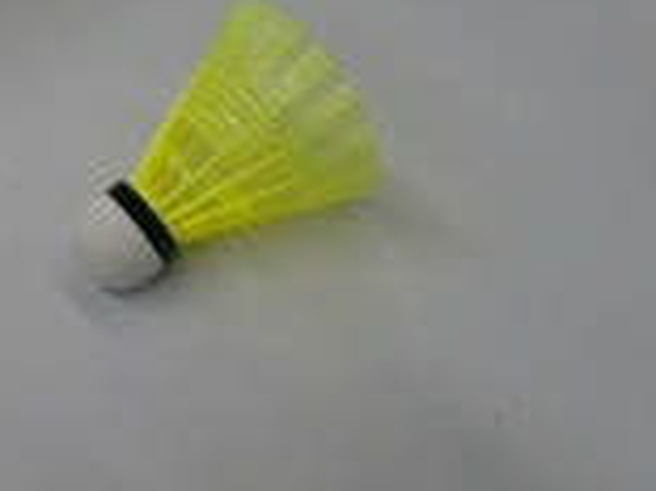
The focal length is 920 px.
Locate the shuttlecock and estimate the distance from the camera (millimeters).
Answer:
(230, 150), 241 millimeters

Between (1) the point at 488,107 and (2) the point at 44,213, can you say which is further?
(1) the point at 488,107

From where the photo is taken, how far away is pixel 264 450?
223 millimetres

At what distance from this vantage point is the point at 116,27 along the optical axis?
0.338 metres

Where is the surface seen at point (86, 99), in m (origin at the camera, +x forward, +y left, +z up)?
(0.310, 0.082, 0.050)

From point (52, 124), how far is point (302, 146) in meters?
0.103

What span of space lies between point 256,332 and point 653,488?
101mm

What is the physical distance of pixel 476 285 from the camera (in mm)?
264

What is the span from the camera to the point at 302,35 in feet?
0.784

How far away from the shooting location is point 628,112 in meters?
0.318

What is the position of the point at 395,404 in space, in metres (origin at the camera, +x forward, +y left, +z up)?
(0.235, -0.016, -0.040)

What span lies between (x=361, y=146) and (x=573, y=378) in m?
0.079

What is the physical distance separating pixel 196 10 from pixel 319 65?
124 mm

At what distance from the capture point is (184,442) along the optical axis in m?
0.223

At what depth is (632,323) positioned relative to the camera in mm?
258

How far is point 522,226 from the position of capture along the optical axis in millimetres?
280

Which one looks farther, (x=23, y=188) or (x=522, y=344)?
(x=23, y=188)

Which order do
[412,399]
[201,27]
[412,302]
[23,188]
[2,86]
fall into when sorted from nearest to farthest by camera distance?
[412,399]
[412,302]
[23,188]
[2,86]
[201,27]
